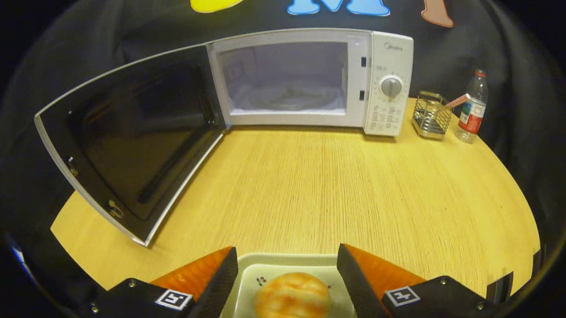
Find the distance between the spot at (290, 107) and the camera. approximately 0.445 meters
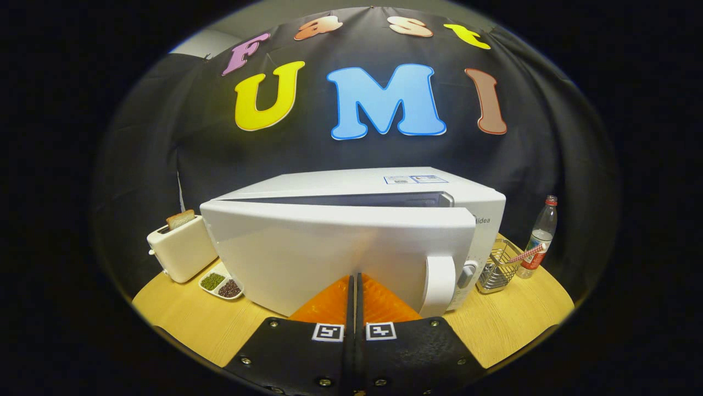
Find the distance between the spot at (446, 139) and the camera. approximately 0.466 meters
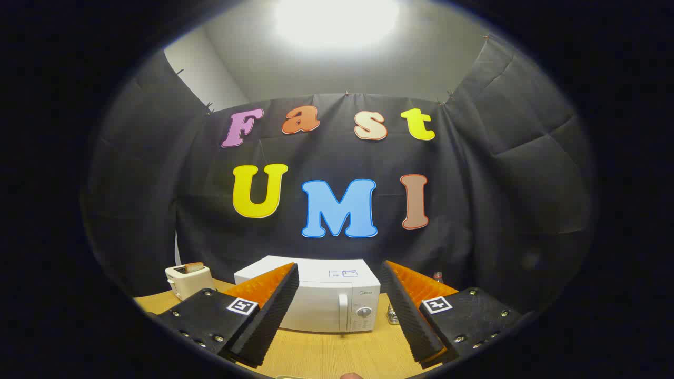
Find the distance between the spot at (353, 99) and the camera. approximately 0.911 meters
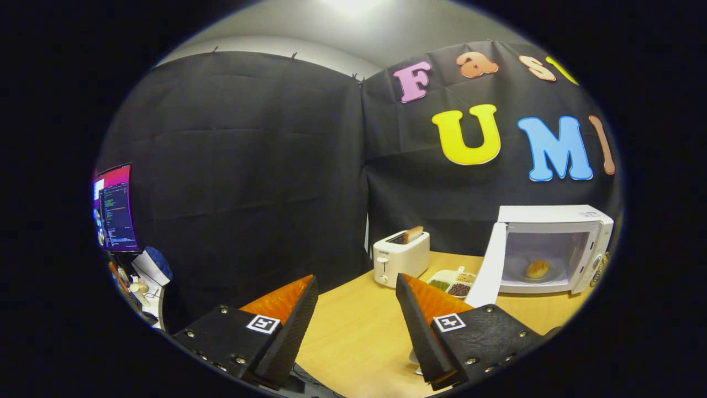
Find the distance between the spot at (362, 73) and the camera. approximately 1.030 meters
